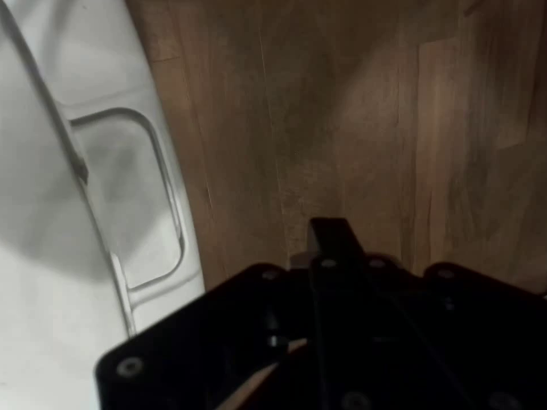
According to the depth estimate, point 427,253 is 119.1 centimeters from the camera.
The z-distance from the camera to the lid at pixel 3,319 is 18.2 centimeters.
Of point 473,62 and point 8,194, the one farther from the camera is point 473,62.
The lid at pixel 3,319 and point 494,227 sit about 131.9 centimeters from each other.
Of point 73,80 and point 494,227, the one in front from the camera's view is point 73,80.
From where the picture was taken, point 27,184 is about 16.8 centimeters away.
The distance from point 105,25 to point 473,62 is 102.0 centimeters.
